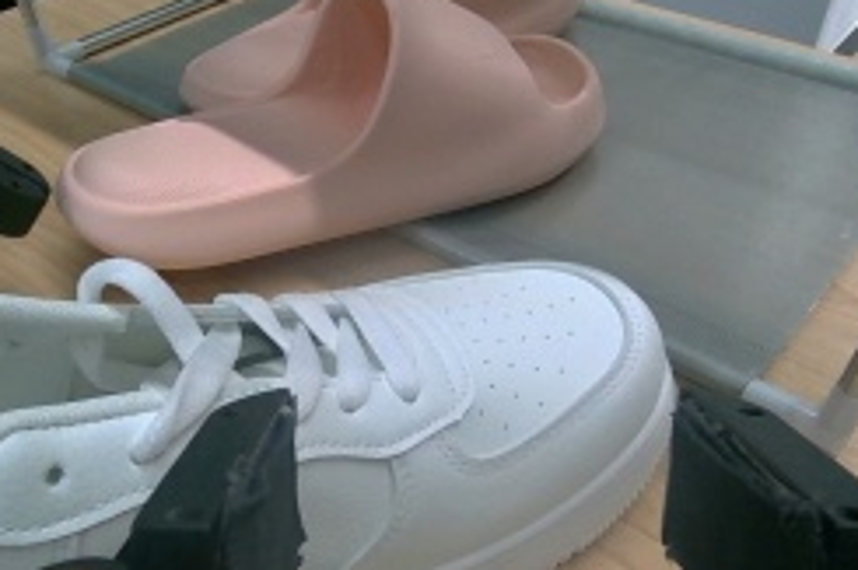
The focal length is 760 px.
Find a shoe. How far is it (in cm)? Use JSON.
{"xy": [225, 183], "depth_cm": 30.1}
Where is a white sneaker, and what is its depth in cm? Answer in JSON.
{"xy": [478, 379], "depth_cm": 19.3}
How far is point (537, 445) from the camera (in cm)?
19.5
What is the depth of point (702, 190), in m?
0.35
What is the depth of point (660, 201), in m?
0.35
